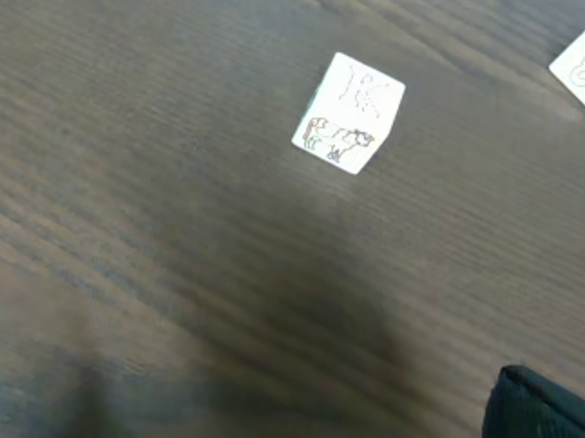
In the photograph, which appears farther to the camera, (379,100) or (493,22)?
(493,22)

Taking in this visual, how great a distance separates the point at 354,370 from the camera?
207 millimetres

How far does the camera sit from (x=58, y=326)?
17.8 centimetres

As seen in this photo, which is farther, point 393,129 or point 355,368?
point 393,129

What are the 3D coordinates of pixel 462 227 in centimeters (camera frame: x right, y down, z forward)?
(6.8, 0.3, 25.3)

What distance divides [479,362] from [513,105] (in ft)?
0.45

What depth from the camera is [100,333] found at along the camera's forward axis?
182mm

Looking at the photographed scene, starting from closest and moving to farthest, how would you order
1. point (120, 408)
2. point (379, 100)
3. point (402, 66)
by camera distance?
point (120, 408), point (379, 100), point (402, 66)

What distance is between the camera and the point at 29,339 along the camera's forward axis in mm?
174

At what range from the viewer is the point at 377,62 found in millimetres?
283

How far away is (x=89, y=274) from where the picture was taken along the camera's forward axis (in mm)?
189

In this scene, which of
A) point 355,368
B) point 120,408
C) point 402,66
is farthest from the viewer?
point 402,66

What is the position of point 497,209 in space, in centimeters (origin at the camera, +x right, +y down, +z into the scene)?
(8.5, -0.5, 26.3)

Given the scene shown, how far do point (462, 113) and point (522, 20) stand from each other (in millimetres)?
92

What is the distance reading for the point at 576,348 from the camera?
24.3cm

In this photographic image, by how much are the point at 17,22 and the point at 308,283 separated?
157 mm

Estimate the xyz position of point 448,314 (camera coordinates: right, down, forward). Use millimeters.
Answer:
(57, 35, 230)

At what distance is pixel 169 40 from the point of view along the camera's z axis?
0.25m

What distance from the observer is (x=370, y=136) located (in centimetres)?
22.4

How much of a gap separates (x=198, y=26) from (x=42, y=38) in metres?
0.07

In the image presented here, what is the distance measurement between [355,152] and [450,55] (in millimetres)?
104

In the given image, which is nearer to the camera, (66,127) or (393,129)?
(66,127)

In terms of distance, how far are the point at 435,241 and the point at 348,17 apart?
12.2cm
